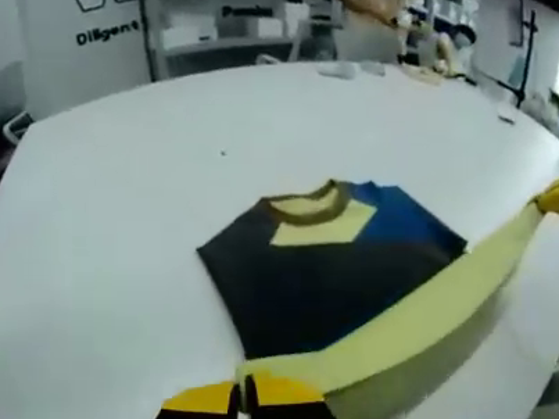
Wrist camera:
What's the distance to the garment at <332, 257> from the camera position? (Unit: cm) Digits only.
33.1
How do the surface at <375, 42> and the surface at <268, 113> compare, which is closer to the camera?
surface at <268, 113>
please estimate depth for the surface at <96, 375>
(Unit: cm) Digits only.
20.3
